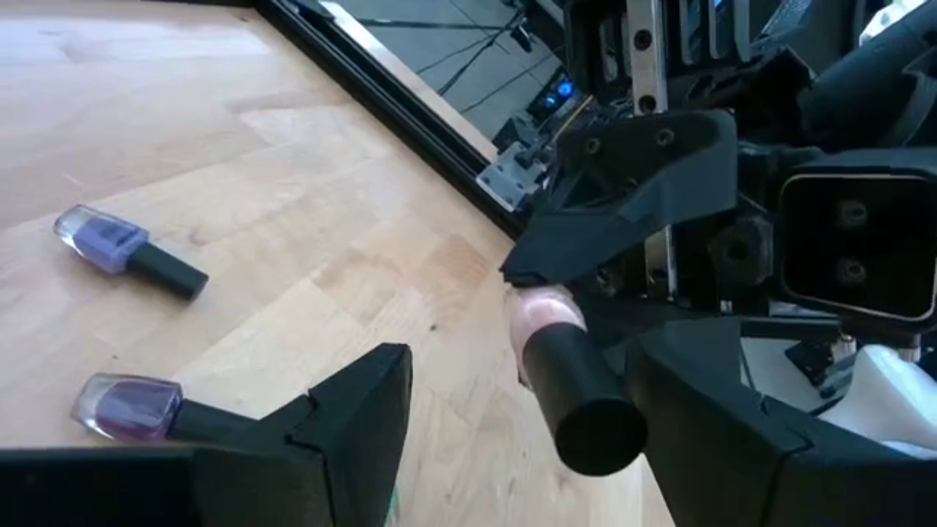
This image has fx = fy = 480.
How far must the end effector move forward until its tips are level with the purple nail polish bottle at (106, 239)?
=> 0.105 m
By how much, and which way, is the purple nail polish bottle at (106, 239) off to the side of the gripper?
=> left: 0.174 m
